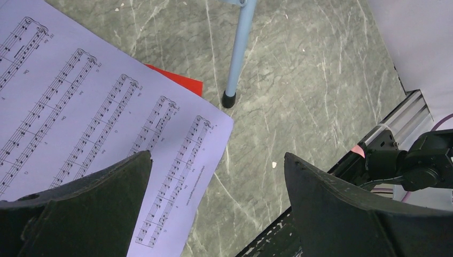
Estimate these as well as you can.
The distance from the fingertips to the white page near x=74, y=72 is 0.213 m.
